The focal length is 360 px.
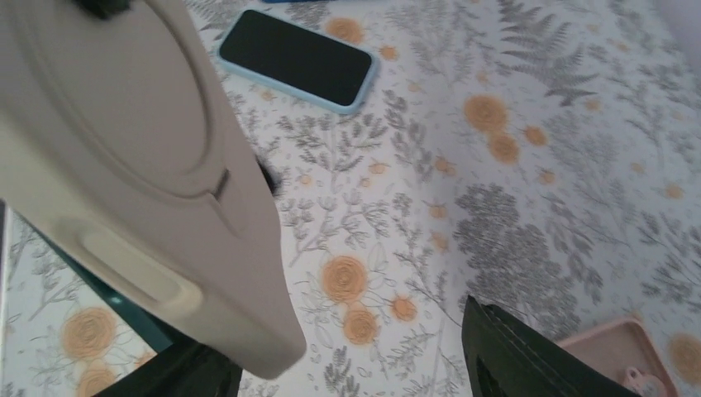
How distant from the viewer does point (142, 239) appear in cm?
6.0

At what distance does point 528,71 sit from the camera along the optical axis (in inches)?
15.10

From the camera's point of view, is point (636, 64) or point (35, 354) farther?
point (636, 64)

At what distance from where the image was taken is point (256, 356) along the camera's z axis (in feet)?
0.270

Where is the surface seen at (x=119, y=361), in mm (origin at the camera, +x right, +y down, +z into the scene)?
(-179, 122, 270)

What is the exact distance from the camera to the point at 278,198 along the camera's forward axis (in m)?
0.318

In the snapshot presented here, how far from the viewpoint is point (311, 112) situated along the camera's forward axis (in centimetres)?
34.8

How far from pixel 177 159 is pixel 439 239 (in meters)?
0.270

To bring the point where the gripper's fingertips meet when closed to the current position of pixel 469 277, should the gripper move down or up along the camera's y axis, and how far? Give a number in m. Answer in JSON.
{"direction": "down", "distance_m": 0.032}

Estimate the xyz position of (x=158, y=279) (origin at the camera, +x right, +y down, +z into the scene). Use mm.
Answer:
(-35, 14, 63)

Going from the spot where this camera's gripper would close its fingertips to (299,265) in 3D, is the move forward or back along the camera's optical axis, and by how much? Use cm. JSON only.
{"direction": "forward", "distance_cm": 20.7}

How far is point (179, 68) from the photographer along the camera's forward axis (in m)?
0.090

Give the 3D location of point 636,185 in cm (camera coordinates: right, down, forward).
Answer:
(28.5, -1.6, 35.1)

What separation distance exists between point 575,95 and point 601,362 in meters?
0.265

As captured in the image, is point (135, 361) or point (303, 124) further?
point (303, 124)

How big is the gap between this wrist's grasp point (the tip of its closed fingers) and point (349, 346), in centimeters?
20.8

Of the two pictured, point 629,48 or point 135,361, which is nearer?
point 135,361

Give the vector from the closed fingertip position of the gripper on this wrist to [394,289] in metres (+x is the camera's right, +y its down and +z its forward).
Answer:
(0.034, 0.040, 0.207)

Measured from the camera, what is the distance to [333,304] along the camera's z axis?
29.5cm

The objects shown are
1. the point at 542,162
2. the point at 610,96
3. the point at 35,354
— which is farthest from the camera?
the point at 610,96

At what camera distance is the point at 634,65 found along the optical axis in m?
0.398

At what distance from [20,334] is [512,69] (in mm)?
506

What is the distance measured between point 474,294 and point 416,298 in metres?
0.052

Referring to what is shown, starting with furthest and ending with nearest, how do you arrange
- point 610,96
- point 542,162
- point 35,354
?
1. point 610,96
2. point 542,162
3. point 35,354

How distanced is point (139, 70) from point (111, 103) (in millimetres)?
14

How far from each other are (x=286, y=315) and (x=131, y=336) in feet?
0.811

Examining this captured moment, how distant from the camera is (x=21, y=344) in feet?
0.880
